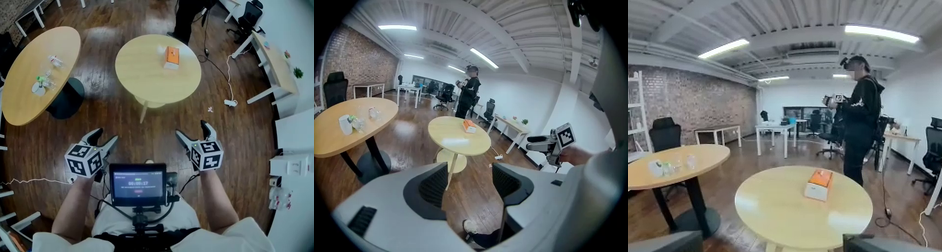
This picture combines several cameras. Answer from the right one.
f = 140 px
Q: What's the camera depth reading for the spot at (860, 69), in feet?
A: 4.0
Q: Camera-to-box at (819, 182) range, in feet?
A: 1.6
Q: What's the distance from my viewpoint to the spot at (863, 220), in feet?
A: 1.2
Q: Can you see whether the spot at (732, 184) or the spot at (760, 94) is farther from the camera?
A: spot at (760, 94)
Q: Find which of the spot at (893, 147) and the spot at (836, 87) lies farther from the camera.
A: spot at (836, 87)
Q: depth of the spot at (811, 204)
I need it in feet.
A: 1.5
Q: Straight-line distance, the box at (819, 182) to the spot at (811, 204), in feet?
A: 0.3
